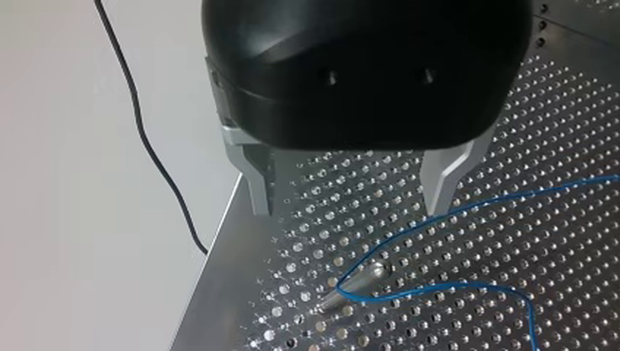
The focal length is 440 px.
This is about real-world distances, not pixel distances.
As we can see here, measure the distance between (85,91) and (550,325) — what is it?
504mm

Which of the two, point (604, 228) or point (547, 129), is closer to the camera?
point (604, 228)

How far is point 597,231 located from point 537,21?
28.0cm

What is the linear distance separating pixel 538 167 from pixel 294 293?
30.6 cm

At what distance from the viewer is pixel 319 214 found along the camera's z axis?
0.424 m

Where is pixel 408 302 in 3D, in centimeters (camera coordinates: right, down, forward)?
(8.6, 10.4, 41.0)

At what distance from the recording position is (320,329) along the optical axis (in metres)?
0.387

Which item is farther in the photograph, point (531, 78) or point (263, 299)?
point (531, 78)

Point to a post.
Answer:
[358,281]

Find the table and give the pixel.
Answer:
(511, 146)

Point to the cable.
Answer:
(454, 212)

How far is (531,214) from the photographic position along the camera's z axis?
1.540ft

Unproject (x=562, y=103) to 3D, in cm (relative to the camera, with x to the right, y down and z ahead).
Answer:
(29.6, -10.3, 53.4)

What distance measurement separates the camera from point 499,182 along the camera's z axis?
0.479 metres

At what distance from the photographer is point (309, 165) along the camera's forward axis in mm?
440

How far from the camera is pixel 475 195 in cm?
46.4

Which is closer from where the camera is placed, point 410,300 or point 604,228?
point 410,300

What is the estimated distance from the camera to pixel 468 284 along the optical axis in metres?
0.422

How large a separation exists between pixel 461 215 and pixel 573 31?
1.078 ft

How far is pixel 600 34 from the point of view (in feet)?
1.941
